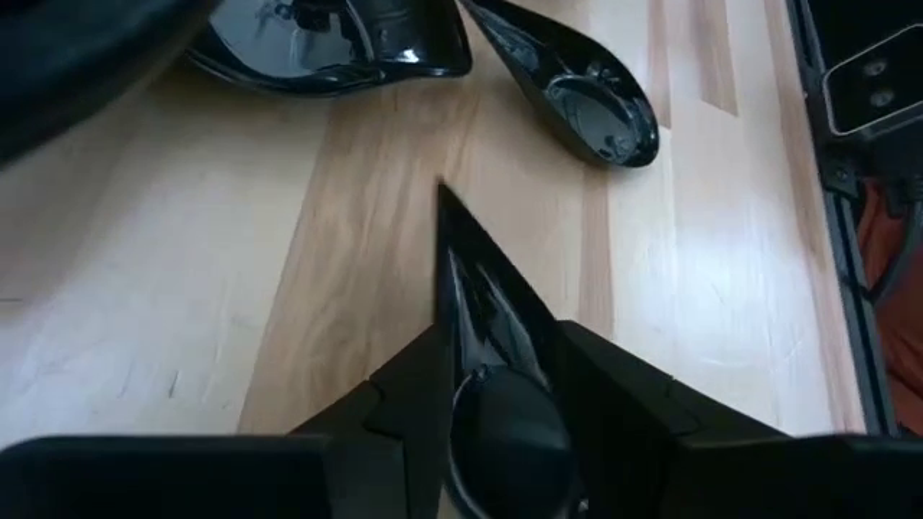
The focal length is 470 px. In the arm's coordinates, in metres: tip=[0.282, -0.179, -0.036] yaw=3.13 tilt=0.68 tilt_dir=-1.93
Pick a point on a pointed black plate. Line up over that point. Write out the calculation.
Pointed black plate: at (581, 88)
Spot straight below the gripper: (493, 349)
Gap right in the picture ≈ 0.036 m
Gap up in the picture ≈ 0.090 m
Picture right, in the arm's axes = (cos(yaw), sin(yaw)) = (cos(3.13), sin(3.13)) = (-1.000, 0.012)
Picture up, in the arm's axes = (-sin(yaw), cos(yaw)) = (-0.012, -1.000)
Move = gap right * picture right + gap up * picture up = 0.036 * (-1.000, 0.012) + 0.090 * (-0.012, -1.000) = (-0.037, -0.090) m
Goal = tip + move = (0.282, -0.179) + (-0.037, -0.090) = (0.245, -0.269) m
Distance to move = sqrt((-0.037)^2 + (-0.090)^2) = 0.097 m
Lined up to begin with (within 0.02 m)? 0.097 >= 0.02, so no
